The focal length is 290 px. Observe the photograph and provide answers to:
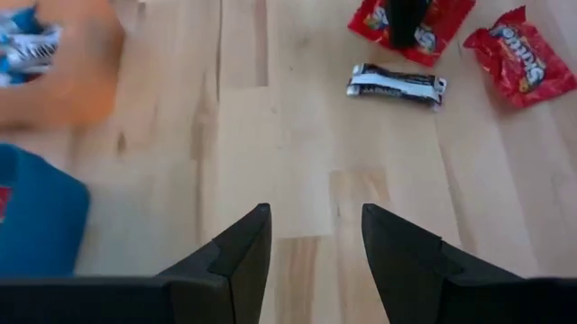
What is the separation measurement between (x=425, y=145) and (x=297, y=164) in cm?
9.9

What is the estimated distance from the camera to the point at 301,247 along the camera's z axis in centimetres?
20.8

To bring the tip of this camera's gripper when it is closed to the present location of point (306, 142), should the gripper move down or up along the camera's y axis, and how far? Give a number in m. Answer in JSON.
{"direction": "up", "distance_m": 0.036}

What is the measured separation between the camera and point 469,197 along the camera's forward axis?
209mm

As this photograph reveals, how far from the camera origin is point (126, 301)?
3.6 cm

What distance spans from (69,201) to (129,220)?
0.136ft

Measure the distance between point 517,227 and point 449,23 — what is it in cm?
17.0

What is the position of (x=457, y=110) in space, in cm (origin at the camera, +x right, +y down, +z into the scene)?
(13.2, -4.3, 23.0)

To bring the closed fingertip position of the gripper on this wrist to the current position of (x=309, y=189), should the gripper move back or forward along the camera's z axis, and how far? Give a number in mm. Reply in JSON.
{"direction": "forward", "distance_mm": 111}

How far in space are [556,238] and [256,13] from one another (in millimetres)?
299

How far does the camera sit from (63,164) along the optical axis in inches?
9.54

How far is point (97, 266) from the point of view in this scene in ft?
0.70

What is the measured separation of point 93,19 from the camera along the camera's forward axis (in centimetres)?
23.5

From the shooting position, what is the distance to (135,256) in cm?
21.5

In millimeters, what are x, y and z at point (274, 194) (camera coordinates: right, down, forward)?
(-12, 23, 221)

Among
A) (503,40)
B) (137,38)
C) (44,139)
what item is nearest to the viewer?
(503,40)

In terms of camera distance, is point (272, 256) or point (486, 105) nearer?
point (272, 256)

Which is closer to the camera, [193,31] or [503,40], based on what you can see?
[503,40]

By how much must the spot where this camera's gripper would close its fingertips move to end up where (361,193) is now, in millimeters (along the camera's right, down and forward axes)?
(42, 2, 107)

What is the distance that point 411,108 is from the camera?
23.3 cm

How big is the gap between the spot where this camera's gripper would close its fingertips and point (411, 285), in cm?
4.4

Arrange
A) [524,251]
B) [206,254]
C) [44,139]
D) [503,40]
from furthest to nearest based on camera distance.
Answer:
[44,139] > [503,40] > [524,251] > [206,254]

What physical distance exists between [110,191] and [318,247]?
17.0cm

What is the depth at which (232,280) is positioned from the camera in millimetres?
60

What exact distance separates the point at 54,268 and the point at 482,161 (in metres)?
0.31

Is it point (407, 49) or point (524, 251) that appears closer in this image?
point (524, 251)

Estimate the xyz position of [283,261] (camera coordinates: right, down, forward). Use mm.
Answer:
(-5, 68, 206)
